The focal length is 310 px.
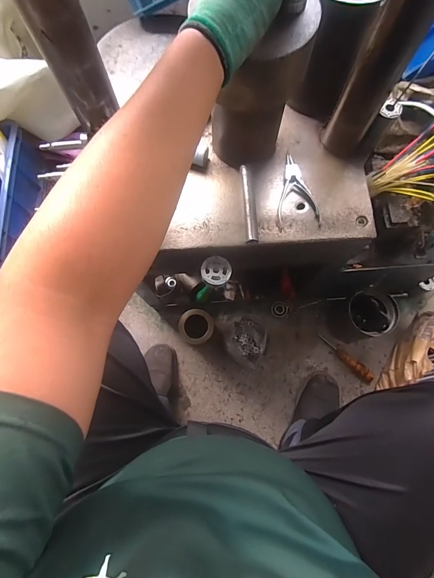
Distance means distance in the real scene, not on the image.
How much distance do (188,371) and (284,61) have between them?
0.741 m

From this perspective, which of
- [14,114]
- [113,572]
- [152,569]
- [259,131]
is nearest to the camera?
[113,572]

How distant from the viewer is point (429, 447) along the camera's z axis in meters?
0.393

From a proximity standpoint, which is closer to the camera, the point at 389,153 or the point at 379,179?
the point at 379,179

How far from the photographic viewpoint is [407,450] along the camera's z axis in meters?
0.404

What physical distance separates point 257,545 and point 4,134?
947 mm

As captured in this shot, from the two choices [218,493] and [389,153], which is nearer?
[218,493]

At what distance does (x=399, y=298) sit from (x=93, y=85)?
0.932 meters

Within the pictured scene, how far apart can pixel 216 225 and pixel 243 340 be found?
449 mm

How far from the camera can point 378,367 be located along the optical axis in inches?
34.51

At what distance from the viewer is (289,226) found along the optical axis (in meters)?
0.520

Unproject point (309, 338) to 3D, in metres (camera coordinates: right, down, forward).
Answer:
(0.267, 0.143, 0.902)

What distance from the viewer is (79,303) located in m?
0.223

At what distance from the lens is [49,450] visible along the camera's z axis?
0.641 ft

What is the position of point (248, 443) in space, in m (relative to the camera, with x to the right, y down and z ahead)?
(0.039, 0.194, 0.391)

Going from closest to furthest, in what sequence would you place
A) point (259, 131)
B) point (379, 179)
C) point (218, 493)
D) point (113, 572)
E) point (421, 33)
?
1. point (113, 572)
2. point (218, 493)
3. point (421, 33)
4. point (259, 131)
5. point (379, 179)

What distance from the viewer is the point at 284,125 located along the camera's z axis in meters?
0.570

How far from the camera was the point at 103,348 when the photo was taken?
25.7 centimetres

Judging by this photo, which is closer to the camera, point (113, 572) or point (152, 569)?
point (113, 572)

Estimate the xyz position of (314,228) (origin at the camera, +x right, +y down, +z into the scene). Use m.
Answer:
(0.162, -0.100, 0.520)

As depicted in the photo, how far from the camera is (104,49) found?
0.580 m

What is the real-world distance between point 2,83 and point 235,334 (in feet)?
2.683

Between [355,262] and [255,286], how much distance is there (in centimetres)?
30.1
